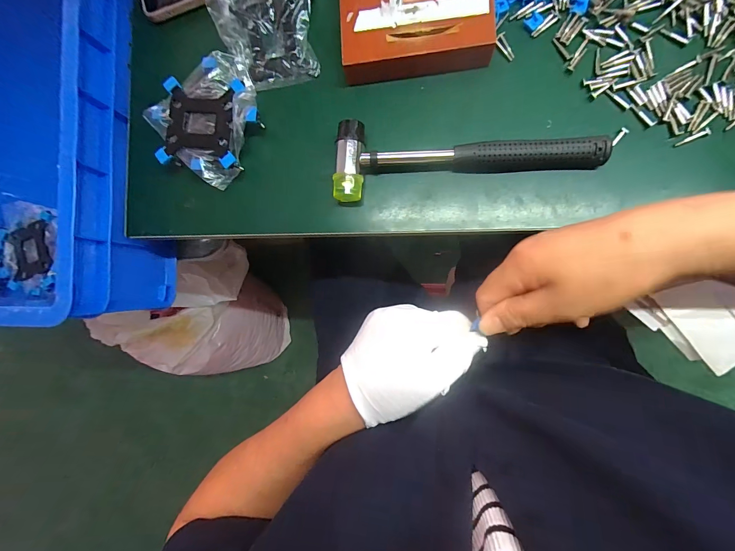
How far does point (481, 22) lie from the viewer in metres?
0.282

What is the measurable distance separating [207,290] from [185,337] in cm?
13.7

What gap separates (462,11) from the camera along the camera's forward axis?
0.934 ft

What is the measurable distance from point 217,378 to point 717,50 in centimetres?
132.4

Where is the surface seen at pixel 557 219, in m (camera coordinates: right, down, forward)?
(0.176, -0.052, 0.296)

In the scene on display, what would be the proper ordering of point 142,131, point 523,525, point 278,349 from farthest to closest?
point 278,349
point 142,131
point 523,525

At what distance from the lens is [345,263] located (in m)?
0.509

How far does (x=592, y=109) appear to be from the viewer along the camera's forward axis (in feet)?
0.954

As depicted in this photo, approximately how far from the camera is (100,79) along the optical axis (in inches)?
13.58

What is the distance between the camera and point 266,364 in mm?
1103

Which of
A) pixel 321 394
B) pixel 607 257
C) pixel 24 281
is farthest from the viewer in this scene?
pixel 24 281

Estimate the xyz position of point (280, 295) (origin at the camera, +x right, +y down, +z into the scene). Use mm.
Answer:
(-299, 69, 1100)

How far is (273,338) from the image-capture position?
3.492 feet

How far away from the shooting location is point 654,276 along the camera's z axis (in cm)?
18.0

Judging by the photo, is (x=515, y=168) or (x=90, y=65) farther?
(x=90, y=65)

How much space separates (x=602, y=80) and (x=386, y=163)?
207 millimetres

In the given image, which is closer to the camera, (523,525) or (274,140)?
(523,525)

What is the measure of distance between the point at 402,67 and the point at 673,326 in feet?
2.514

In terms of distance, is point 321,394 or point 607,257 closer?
point 607,257

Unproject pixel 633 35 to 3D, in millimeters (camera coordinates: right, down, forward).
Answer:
(239, -215, 287)

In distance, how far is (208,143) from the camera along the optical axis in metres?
0.328

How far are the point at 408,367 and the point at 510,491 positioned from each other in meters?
0.103

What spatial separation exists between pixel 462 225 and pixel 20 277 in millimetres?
595
